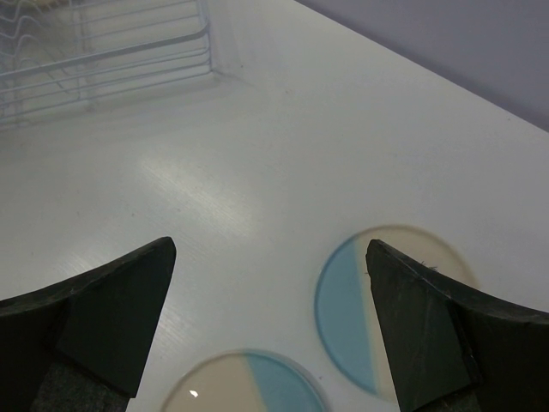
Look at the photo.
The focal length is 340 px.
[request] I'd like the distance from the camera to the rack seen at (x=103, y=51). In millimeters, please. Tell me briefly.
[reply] The rack seen at (x=103, y=51) sits about 523 millimetres away.
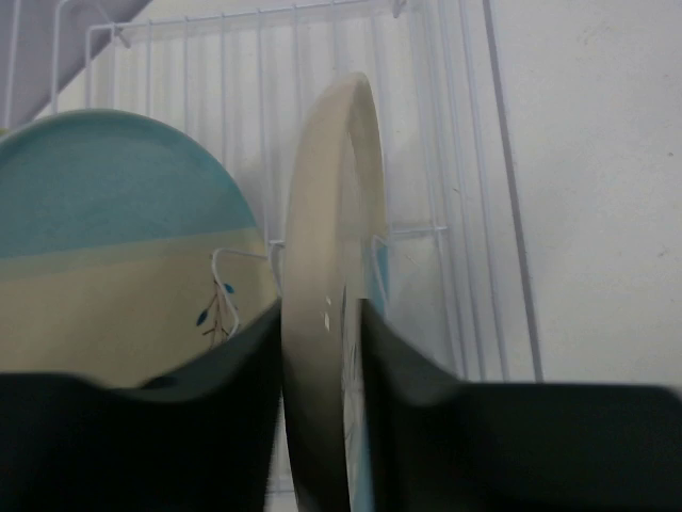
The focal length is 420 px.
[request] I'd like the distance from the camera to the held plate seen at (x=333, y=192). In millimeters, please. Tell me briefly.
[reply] The held plate seen at (x=333, y=192) sits about 112 millimetres away.
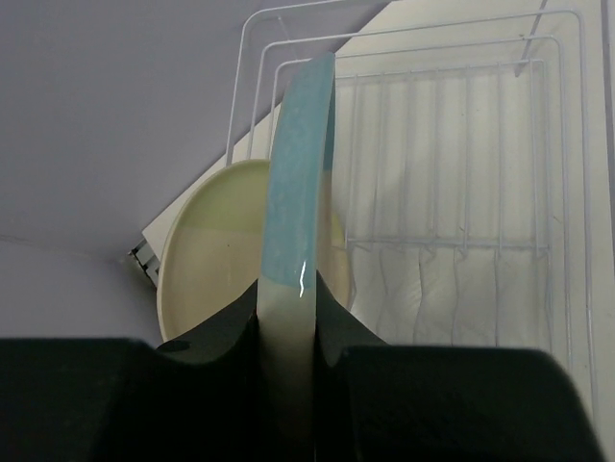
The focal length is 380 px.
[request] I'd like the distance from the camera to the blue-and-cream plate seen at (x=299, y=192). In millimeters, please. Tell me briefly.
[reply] The blue-and-cream plate seen at (x=299, y=192) sits about 96 millimetres away.
